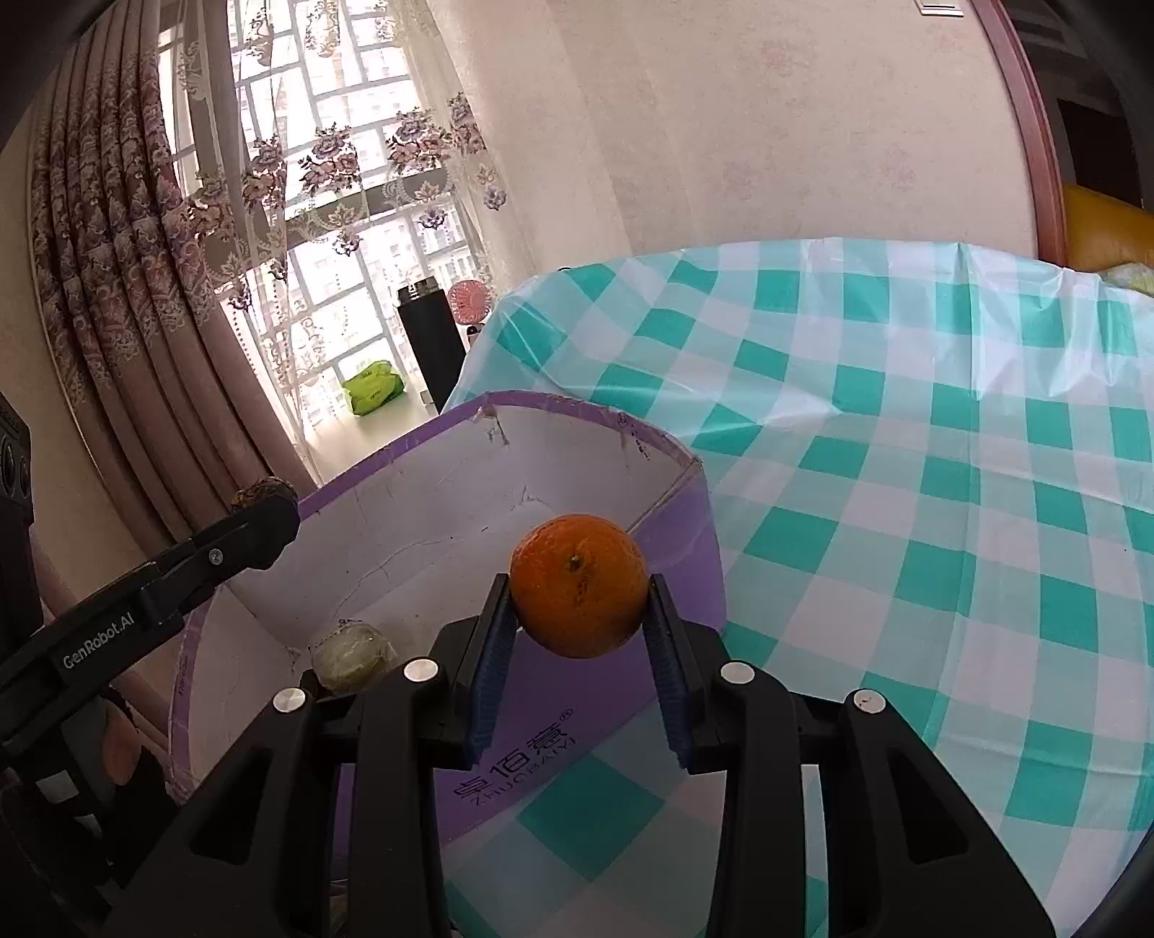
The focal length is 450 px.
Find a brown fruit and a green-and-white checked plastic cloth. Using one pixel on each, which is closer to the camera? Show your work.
Brown fruit: pixel (578, 581), depth ~ 10.3 cm
Green-and-white checked plastic cloth: pixel (919, 431), depth ~ 33.8 cm
Compare the depths: 10.3 < 33.8
Answer: brown fruit
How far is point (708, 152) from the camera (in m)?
0.77
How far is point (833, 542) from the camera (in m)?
0.28
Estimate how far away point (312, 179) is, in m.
0.72
